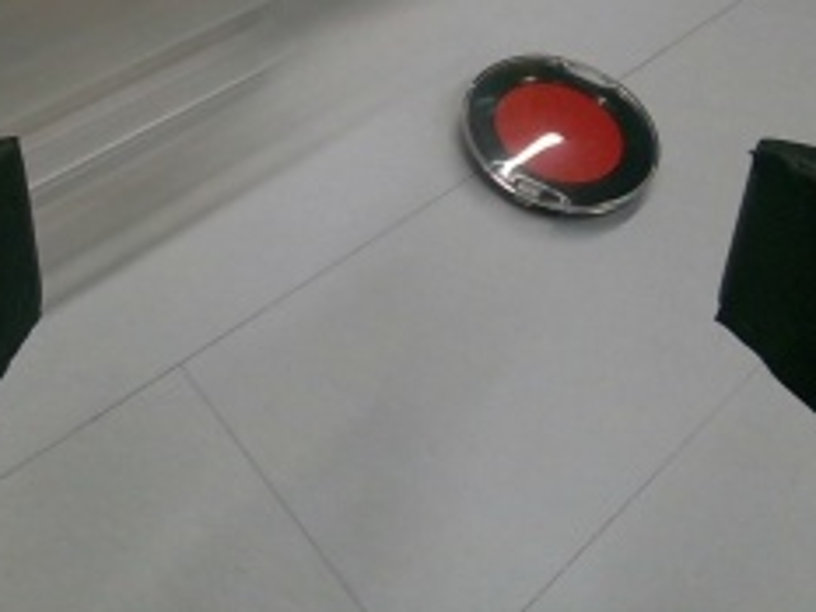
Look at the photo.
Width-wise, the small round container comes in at 61 mm.
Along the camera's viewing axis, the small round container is 237 mm out.
